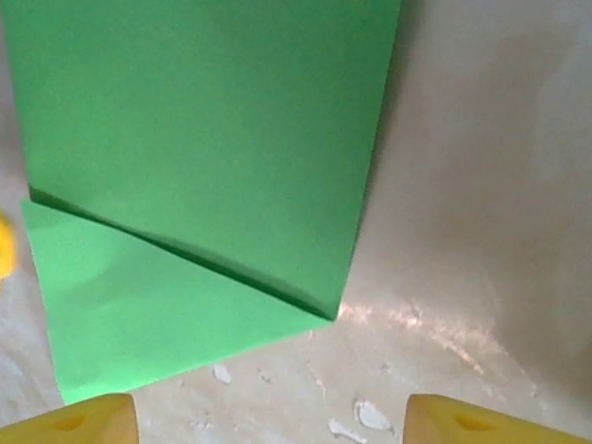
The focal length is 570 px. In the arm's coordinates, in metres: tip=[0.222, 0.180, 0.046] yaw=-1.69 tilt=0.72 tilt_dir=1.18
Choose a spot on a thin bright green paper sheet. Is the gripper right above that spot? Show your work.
Thin bright green paper sheet: at (199, 9)
Going straight down, the gripper lands at: (383, 338)
Offset right in the picture ≈ -0.048 m
Offset up in the picture ≈ 0.069 m
Picture right, in the arm's axes = (cos(yaw), sin(yaw)) = (cos(-1.69), sin(-1.69)) = (-0.119, -0.993)
Picture up, in the arm's axes = (-sin(yaw), cos(yaw)) = (0.993, -0.119)
Move = offset right × picture right + offset up × picture up = -0.048 × (-0.119, -0.993) + 0.069 × (0.993, -0.119) = (0.074, 0.039) m
Target = tip + move = (0.222, 0.180) + (0.074, 0.039) = (0.296, 0.219) m
Length of the move = √(0.074² + 0.039²) = 0.084 m
Lined up (within 0.02 m)? 0.084 ≥ 0.02, so no
